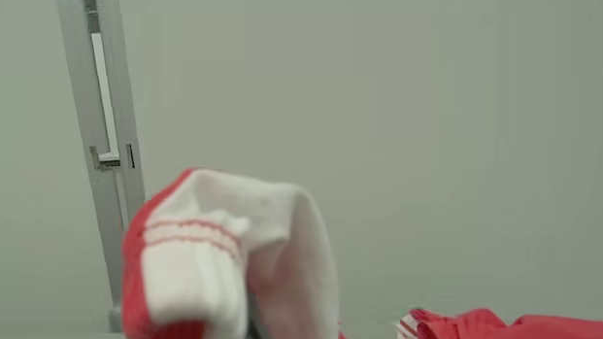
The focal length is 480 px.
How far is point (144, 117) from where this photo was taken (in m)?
0.670

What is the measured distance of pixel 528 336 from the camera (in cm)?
35.7

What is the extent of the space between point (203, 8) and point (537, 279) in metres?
0.626

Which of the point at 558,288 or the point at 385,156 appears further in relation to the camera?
the point at 558,288

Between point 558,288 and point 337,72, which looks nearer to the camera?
point 337,72

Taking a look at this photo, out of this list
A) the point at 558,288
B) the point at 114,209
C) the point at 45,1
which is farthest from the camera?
the point at 558,288

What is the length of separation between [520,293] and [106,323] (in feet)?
2.141

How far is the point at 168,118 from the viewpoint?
2.214 feet

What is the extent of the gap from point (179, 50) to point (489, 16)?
39.5cm

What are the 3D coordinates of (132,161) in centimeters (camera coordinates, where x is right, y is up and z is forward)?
(-24.5, 1.5, 68.2)

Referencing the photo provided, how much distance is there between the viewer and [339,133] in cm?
70.9

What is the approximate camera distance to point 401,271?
0.770 metres

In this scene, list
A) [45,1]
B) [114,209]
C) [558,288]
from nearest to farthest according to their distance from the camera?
[45,1] → [114,209] → [558,288]

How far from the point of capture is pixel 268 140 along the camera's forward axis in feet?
2.291

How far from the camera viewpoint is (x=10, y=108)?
0.641 m

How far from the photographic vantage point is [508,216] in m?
0.767

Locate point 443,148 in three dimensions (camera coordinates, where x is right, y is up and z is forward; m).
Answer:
(0.188, 0.026, 0.731)

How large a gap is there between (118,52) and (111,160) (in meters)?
0.152

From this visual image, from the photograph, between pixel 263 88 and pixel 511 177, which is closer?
pixel 263 88

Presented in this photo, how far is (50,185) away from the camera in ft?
2.209

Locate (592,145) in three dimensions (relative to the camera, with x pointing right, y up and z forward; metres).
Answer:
(0.382, 0.028, 0.754)

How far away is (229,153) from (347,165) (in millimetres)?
166

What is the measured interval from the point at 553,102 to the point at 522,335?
46.0 cm
